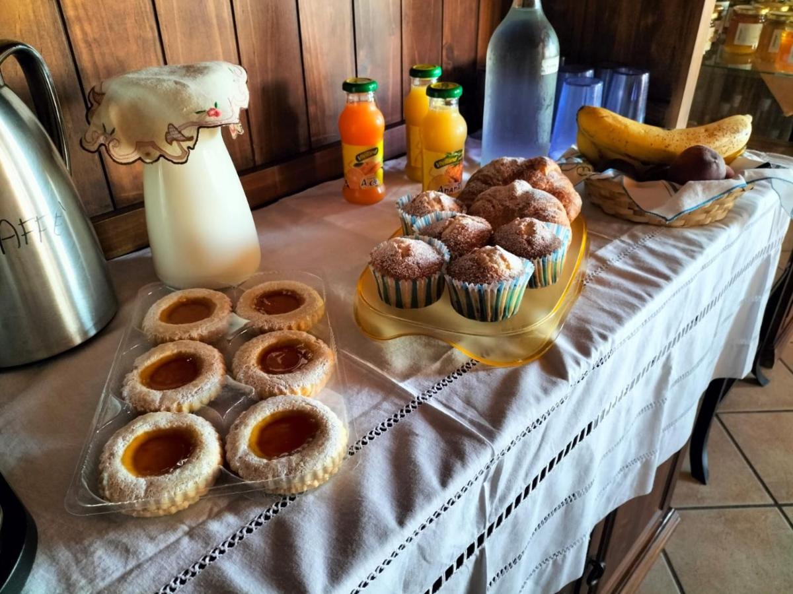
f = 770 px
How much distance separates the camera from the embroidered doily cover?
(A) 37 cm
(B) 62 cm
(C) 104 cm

(B) 62 cm

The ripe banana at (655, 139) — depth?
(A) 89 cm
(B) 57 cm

(A) 89 cm

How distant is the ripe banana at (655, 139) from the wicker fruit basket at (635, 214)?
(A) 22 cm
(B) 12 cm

(B) 12 cm

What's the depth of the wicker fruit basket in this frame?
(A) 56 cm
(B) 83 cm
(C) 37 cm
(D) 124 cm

(B) 83 cm

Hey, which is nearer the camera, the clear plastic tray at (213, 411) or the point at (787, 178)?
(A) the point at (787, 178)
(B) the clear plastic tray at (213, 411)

(B) the clear plastic tray at (213, 411)

